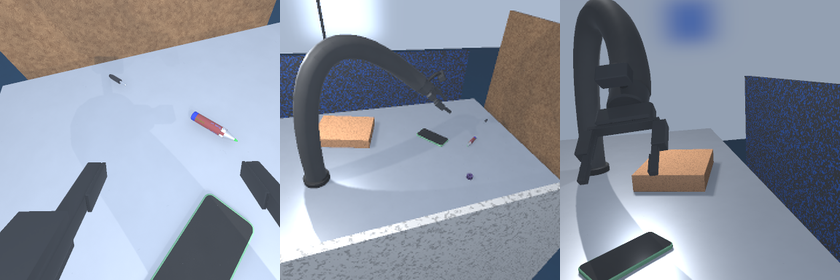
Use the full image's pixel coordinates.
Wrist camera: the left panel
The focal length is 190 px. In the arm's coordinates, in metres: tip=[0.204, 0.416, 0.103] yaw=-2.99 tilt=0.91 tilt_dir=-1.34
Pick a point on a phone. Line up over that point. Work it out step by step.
Phone: pixel (204, 252)
Where the gripper would land, going straight down: (179, 207)
Error right in the picture ≈ 0.027 m
Error up in the picture ≈ -0.052 m
Picture right, in the arm's axes = (cos(yaw), sin(yaw)) = (cos(-2.99), sin(-2.99)) = (-0.989, -0.151)
Picture up, in the arm's axes = (-sin(yaw), cos(yaw)) = (0.151, -0.989)
Move = error right * picture right + error up * picture up = 0.027 * (-0.989, -0.151) + (-0.052) * (0.151, -0.989) = (-0.035, 0.047) m
Target = tip + move = (0.204, 0.416) + (-0.035, 0.047) = (0.169, 0.463) m
Distance to move = sqrt((-0.035)^2 + 0.047^2) = 0.059 m
Lined up before the move (within 0.02 m)? 0.059 >= 0.02, so no
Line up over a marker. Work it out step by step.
Marker: pixel (212, 126)
Where the gripper would land, going straight down: (179, 207)
Error right in the picture ≈ 0.060 m
Error up in the picture ≈ 0.116 m
Picture right, in the arm's axes = (cos(yaw), sin(yaw)) = (cos(-2.99), sin(-2.99)) = (-0.989, -0.151)
Picture up, in the arm's axes = (-sin(yaw), cos(yaw)) = (0.151, -0.989)
Move = error right * picture right + error up * picture up = 0.060 * (-0.989, -0.151) + 0.116 * (0.151, -0.989) = (-0.042, -0.124) m
Target = tip + move = (0.204, 0.416) + (-0.042, -0.124) = (0.162, 0.292) m
Distance to move = sqrt((-0.042)^2 + (-0.124)^2) = 0.131 m
Lined up before the move (within 0.02 m)? 0.131 >= 0.02, so no
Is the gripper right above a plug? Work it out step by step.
Plug: pixel (116, 79)
Where the gripper would land, going straight down: (179, 207)
Error right in the picture ≈ -0.119 m
Error up in the picture ≈ 0.246 m
Picture right, in the arm's axes = (cos(yaw), sin(yaw)) = (cos(-2.99), sin(-2.99)) = (-0.989, -0.151)
Picture up, in the arm's axes = (-sin(yaw), cos(yaw)) = (0.151, -0.989)
Move = error right * picture right + error up * picture up = -0.119 * (-0.989, -0.151) + 0.246 * (0.151, -0.989) = (0.155, -0.225) m
Target = tip + move = (0.204, 0.416) + (0.155, -0.225) = (0.359, 0.191) m
Distance to move = sqrt(0.155^2 + (-0.225)^2) = 0.273 m
Lined up (within 0.02 m)? 0.273 >= 0.02, so no
